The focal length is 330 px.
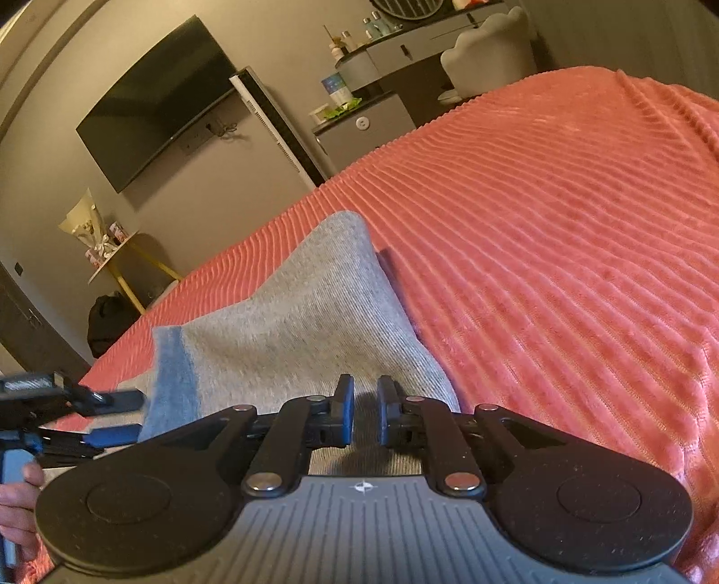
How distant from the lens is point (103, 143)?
138.1 centimetres

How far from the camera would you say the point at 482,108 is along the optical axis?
0.50 metres

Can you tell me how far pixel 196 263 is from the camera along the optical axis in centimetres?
197.0

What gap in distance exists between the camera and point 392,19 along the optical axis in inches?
52.85

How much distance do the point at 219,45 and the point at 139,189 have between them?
1017mm

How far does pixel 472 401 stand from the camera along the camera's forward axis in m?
0.16

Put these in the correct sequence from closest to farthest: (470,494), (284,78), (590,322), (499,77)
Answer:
1. (470,494)
2. (590,322)
3. (499,77)
4. (284,78)

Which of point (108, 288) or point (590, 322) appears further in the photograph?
point (108, 288)

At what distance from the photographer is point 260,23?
129.6 centimetres

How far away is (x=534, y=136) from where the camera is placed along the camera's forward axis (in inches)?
13.24

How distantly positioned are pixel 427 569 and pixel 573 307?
16.8 centimetres

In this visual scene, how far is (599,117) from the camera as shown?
28.6 centimetres

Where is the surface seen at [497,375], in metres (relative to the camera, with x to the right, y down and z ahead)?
(0.072, 0.041, 0.161)

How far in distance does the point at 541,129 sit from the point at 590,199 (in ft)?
0.65

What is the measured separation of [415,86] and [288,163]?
0.85 m

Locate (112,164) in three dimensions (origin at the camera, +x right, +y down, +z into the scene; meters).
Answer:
(-1.530, -0.823, 1.466)

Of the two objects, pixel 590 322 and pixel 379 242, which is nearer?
pixel 590 322

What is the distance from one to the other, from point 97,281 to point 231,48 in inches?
70.74

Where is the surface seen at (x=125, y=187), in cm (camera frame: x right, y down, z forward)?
(-145.9, -68.8, 157.1)

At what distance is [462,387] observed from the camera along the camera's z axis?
168mm

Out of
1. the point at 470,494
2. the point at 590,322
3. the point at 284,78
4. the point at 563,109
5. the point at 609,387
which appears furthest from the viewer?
the point at 284,78

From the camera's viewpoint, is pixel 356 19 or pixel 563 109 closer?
pixel 563 109

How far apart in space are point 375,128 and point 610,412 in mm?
1549
